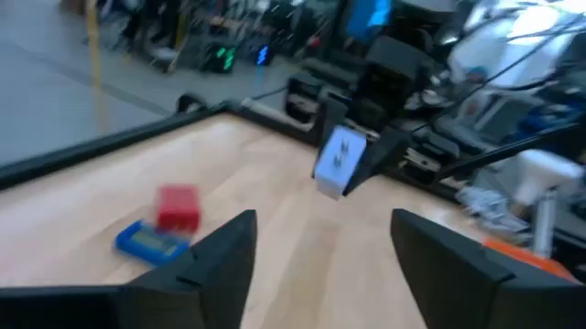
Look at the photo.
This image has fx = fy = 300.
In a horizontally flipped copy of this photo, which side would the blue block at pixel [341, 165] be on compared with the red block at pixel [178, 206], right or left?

left

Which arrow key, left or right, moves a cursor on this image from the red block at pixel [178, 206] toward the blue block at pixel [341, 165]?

right

